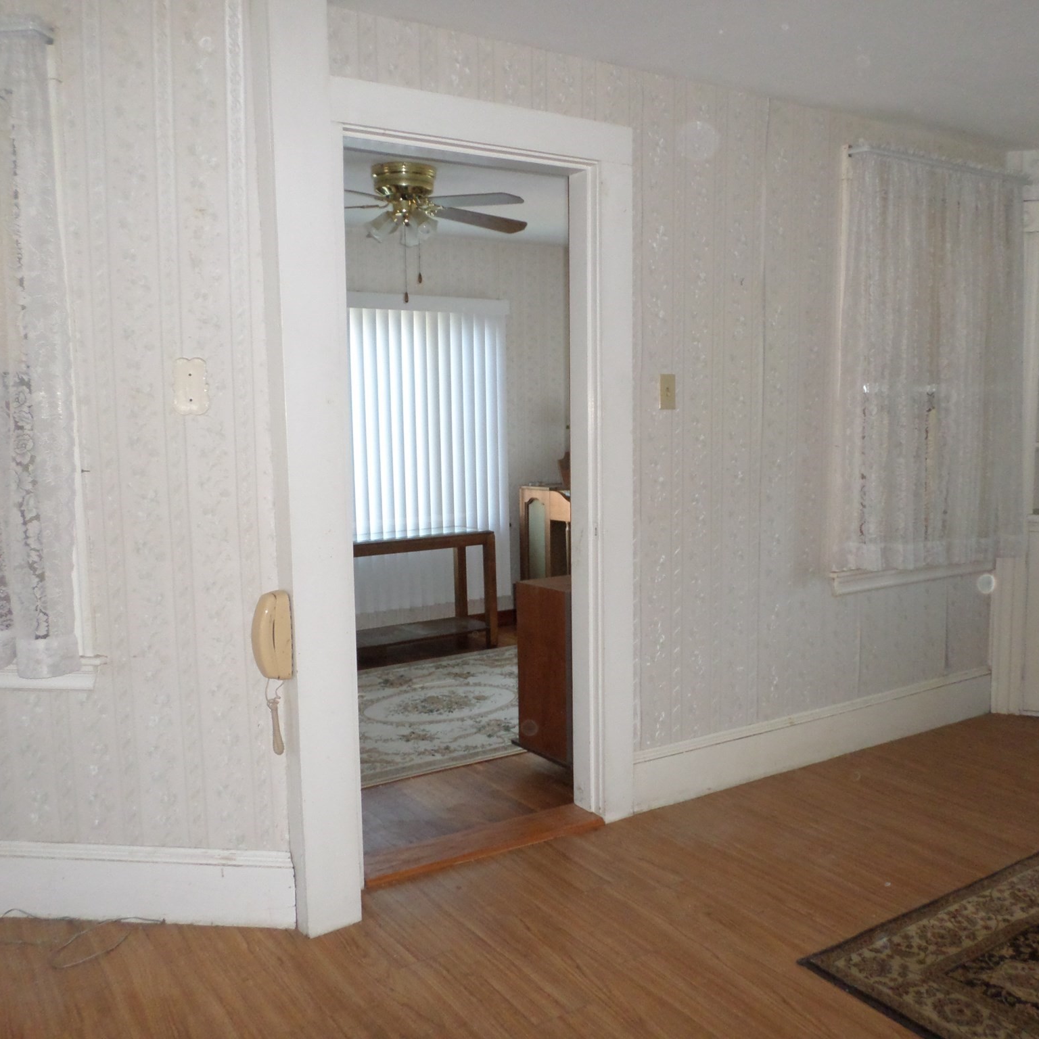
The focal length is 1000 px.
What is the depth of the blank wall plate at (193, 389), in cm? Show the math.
Endpoints: (190, 358), (191, 414)
Physical size ≈ 13.7 cm
Size in pixels = √((191 - 190)² + (414 - 358)²) = 56 px
Distance from the camera = focal length · physical size / size in pixels = 1000 · 13.7 / 56 = 244.6 cm
